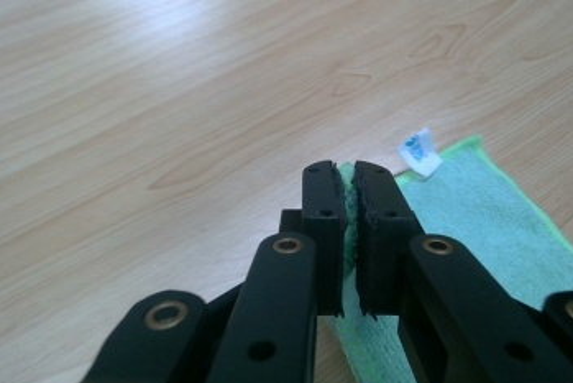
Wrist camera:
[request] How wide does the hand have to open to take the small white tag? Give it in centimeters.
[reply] about 2.5 cm
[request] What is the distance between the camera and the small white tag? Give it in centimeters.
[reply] about 22.3 cm
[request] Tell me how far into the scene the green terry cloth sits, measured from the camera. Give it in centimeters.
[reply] about 21.1 cm
